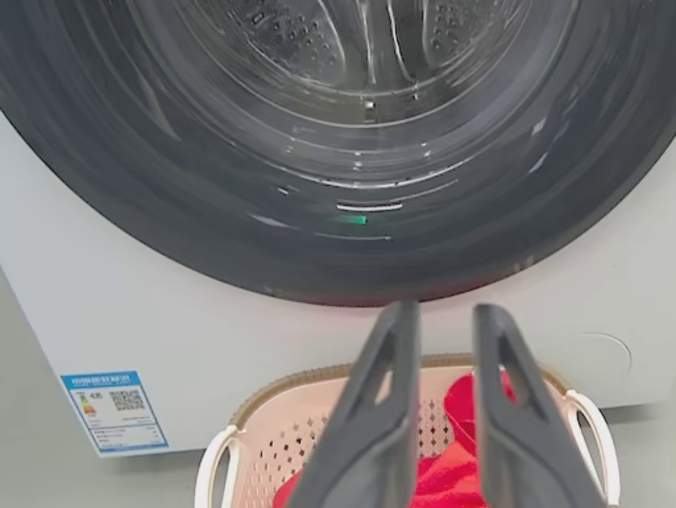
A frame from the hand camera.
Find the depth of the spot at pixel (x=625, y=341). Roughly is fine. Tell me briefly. 570 millimeters or so.
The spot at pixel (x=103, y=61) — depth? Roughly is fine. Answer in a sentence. The depth is 430 millimeters.
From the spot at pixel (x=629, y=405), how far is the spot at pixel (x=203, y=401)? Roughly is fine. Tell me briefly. About 427 millimeters, straight-line.
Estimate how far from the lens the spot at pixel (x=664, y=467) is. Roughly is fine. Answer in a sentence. I'd say 594 millimeters.
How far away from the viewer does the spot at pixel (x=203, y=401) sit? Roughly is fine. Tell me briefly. 624 millimeters or so.
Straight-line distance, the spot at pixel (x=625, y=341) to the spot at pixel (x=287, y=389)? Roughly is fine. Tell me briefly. About 304 millimeters.
